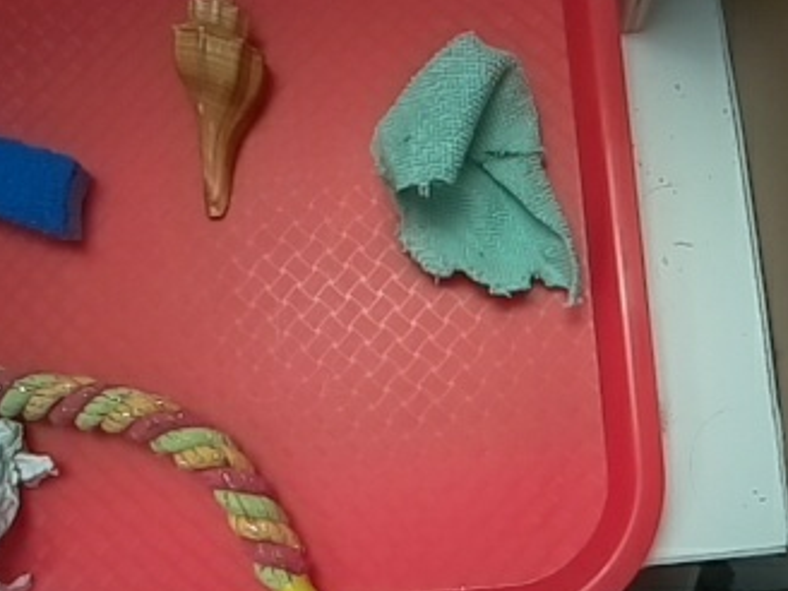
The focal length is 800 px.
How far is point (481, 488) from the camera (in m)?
0.31
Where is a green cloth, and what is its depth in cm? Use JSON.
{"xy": [481, 164], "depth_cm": 29.8}
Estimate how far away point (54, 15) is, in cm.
31.6
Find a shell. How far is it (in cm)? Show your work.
Pixel: (217, 80)
Opposite edges: (193, 102), (263, 87)
Size in pixels = sqrt((263 - 193)**2 + (102 - 87)**2) = 72 px
Actual size ~ 2.8 cm
Distance = focal length * actual size / size in pixels = 800 * 2.8 / 72 = 31.1 cm
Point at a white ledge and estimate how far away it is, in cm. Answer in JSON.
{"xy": [709, 296], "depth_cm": 31.2}
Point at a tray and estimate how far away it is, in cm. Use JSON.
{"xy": [630, 397], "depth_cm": 29.7}
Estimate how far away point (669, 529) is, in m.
0.31
